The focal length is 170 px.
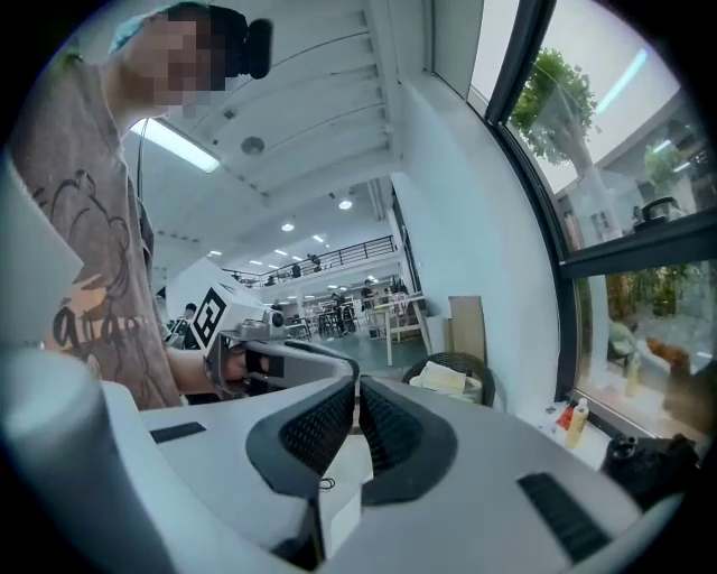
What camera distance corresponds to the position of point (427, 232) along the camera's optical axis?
68.67 inches

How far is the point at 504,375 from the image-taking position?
665 mm

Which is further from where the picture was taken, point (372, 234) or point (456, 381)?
point (372, 234)

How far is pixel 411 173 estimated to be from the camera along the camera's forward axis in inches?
62.12

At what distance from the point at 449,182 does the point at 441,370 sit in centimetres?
115.7

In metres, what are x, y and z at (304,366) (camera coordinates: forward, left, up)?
(0.130, 0.045, -0.061)

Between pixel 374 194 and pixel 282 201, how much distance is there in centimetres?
380.8

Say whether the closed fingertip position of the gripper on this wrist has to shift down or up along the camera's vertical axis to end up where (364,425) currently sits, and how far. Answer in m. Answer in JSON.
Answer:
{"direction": "down", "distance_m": 0.033}

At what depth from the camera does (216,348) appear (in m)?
0.13

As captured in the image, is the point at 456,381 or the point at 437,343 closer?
the point at 456,381

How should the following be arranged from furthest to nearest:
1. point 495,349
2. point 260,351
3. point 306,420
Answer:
point 495,349 > point 260,351 > point 306,420

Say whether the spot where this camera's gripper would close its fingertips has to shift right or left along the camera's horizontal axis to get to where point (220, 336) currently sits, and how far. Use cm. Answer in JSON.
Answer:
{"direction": "left", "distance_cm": 12.9}

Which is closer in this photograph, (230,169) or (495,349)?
(495,349)

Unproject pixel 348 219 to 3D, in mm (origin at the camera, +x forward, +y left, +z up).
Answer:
(5192, 313, 2395)

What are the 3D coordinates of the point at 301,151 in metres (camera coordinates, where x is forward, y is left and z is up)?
(1.507, 0.633, 1.579)

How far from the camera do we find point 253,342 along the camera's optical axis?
5.87 inches

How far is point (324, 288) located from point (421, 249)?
368.7 cm

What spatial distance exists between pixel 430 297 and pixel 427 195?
4.737ft

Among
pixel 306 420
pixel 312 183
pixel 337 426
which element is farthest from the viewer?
pixel 312 183

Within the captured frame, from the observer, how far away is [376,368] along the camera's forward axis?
203.6cm

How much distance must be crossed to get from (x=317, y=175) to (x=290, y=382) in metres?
2.45

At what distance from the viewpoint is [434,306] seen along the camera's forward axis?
2.25 meters

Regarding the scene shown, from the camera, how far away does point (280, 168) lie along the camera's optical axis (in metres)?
1.65

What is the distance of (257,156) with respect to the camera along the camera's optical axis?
134.5 centimetres

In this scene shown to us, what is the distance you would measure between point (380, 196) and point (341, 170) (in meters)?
3.64

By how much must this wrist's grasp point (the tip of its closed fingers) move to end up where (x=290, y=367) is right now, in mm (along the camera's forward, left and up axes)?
(25, 51, -10)

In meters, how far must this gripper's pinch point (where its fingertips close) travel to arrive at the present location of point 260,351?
0.09
